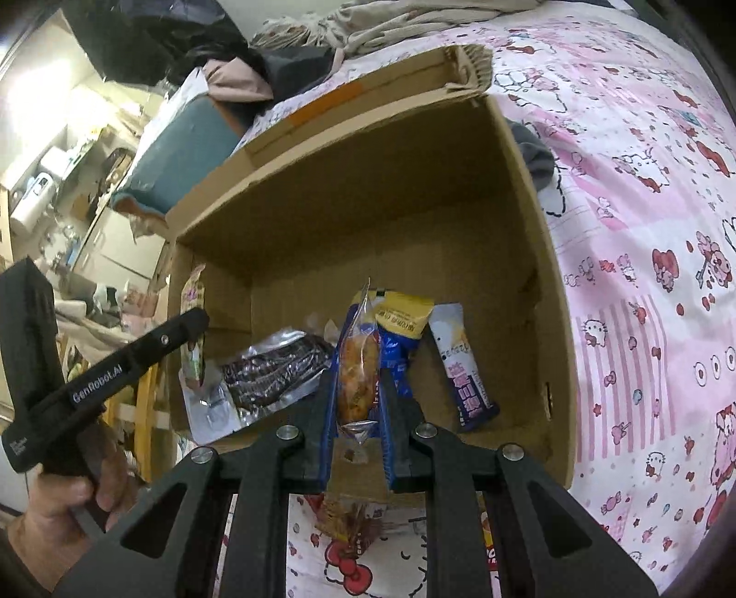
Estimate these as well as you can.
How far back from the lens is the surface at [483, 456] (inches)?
2.7
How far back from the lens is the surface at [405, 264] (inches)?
8.6
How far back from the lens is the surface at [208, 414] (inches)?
7.4
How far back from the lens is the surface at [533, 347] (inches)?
6.2
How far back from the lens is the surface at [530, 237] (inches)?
4.2
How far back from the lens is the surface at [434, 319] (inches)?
7.3
